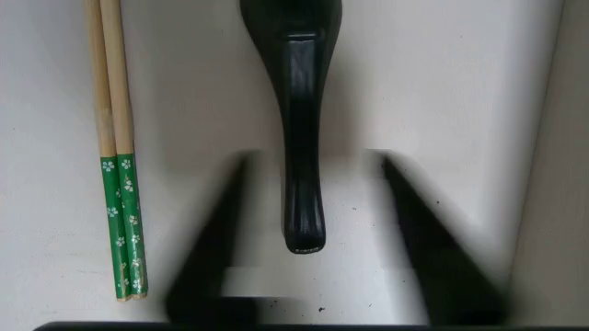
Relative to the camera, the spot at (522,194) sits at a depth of 18 cm.
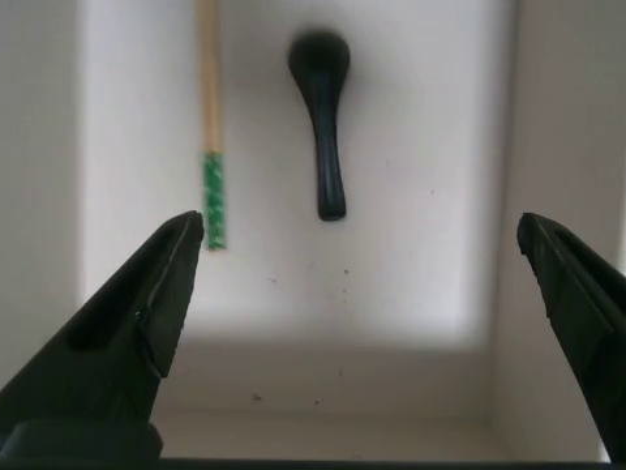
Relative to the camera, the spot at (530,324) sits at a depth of 28 cm.
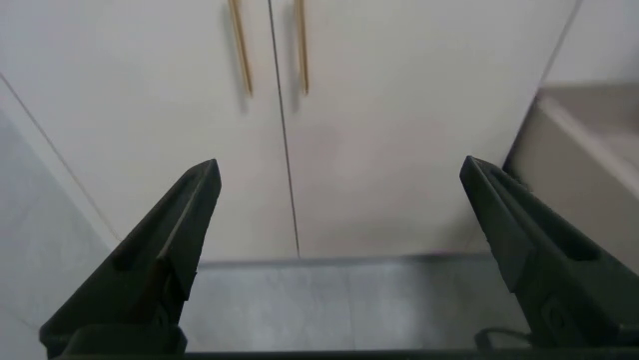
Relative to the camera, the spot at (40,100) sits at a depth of 49 cm.
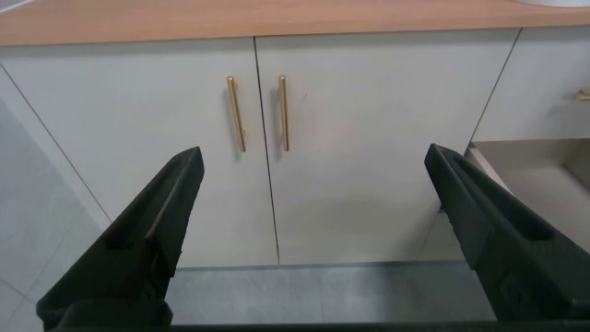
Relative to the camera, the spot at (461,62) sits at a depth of 48 cm.
